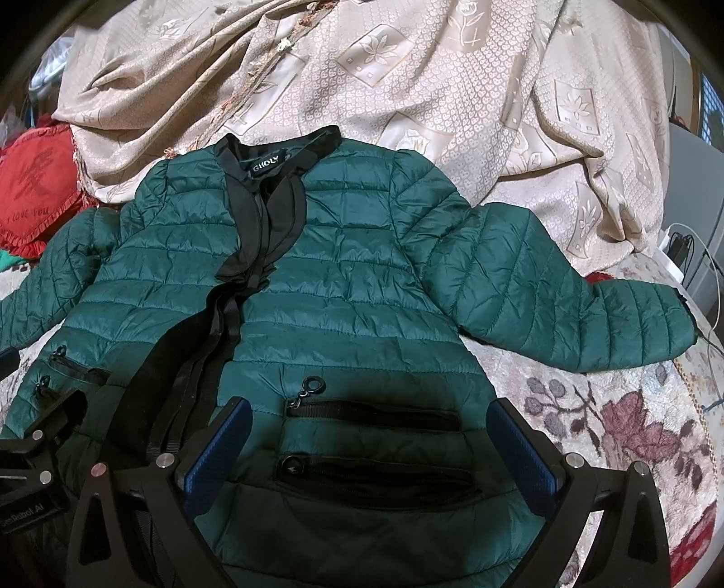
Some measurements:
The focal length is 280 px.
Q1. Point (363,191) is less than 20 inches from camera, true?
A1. yes

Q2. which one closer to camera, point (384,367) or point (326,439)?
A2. Pretty sure it's point (326,439).

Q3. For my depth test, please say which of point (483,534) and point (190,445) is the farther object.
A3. Point (483,534) sits farther back.

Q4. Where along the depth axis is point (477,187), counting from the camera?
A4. 13.1 inches.

